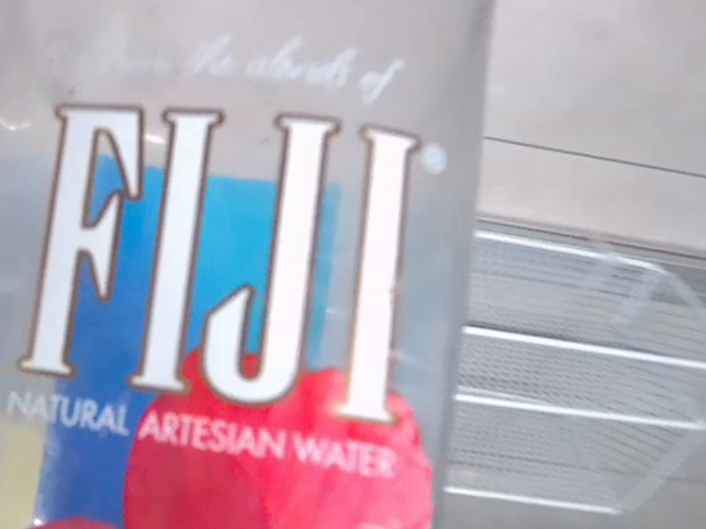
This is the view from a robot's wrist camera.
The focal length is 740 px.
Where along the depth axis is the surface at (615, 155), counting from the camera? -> 59.3 cm.
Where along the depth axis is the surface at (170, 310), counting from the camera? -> 6.7 cm.
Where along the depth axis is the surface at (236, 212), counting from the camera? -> 7.2 cm.
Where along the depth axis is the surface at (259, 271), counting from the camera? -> 7.0 cm.
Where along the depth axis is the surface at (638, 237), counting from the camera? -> 63.2 cm.
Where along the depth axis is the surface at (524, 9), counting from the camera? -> 52.0 cm.
